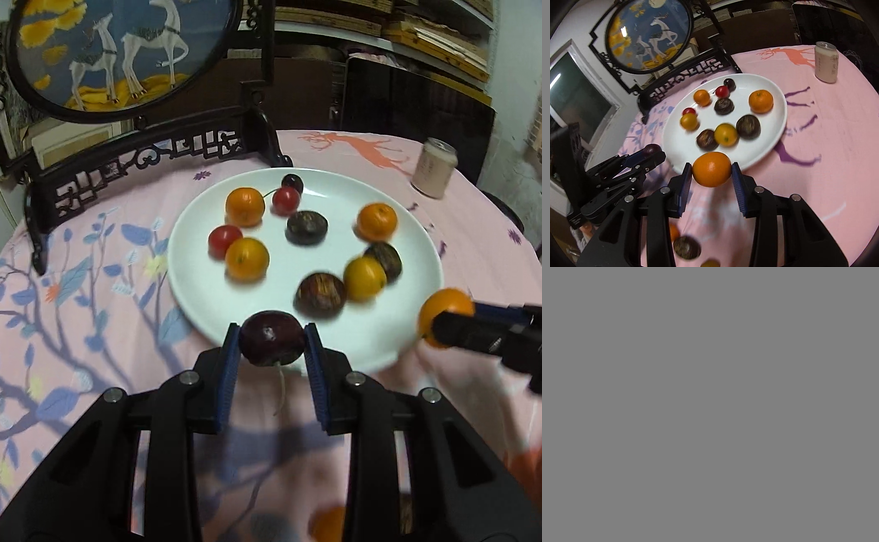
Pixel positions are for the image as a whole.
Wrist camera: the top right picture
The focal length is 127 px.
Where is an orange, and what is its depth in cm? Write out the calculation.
Position in the image: (712, 169)
Edge pixels: (692, 169), (731, 169)
Span in pixels = 731 − 692 = 39 px
Real span ≈ 3.7 cm
Distance from the camera = focal length × real span ÷ span in pixels = 127 × 3.7 ÷ 39 = 12.0 cm
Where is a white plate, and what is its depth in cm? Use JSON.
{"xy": [776, 115], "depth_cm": 19.0}
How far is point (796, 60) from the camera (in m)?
0.27
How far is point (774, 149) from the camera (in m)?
0.18
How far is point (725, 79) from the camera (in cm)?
28.3
